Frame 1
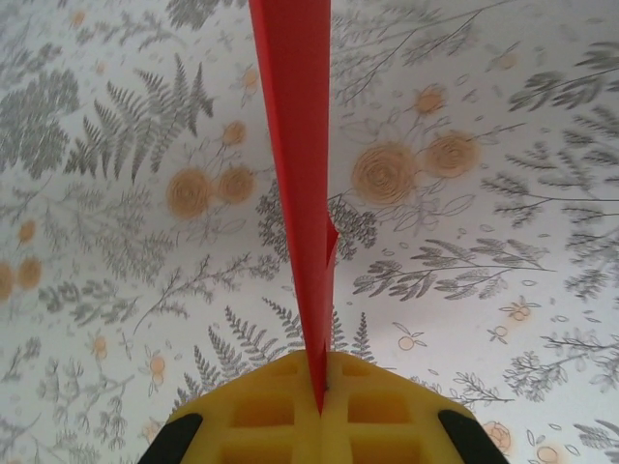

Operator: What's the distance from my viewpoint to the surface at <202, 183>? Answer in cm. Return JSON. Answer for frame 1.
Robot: {"result_cm": 28.4}
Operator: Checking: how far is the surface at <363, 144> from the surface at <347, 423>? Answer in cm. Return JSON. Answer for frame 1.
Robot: {"result_cm": 20.8}
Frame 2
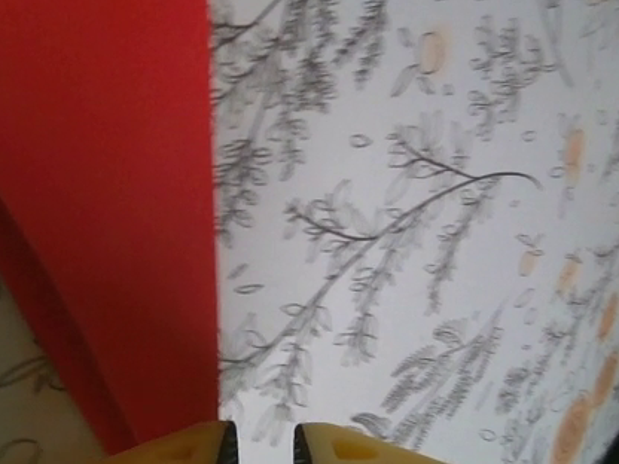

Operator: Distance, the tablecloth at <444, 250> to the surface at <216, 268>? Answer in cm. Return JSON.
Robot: {"result_cm": 7.5}
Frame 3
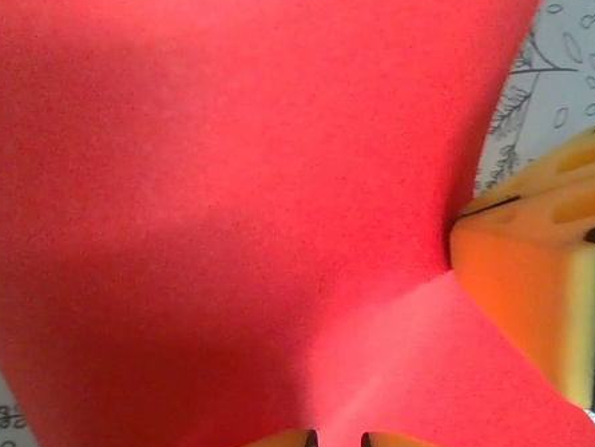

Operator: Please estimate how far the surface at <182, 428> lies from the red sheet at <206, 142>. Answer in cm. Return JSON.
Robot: {"result_cm": 4.3}
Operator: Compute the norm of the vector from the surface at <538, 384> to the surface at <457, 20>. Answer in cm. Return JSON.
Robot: {"result_cm": 9.2}
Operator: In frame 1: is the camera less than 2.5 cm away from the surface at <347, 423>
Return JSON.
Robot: {"result": false}
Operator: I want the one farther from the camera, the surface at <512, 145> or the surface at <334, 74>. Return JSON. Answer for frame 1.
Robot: {"result": "surface at <334, 74>"}
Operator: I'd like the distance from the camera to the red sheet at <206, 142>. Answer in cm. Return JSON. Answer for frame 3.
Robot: {"result_cm": 7.5}
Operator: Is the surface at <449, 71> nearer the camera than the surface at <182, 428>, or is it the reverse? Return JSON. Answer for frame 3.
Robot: {"result": "surface at <182, 428>"}
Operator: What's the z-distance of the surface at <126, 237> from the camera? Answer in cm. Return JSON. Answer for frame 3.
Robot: {"result_cm": 7.0}
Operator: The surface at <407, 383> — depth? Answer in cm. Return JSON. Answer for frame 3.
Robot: {"result_cm": 10.3}
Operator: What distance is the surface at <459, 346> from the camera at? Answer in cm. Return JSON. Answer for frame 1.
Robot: {"result_cm": 21.3}
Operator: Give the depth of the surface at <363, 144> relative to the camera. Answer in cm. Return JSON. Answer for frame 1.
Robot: {"result_cm": 24.7}
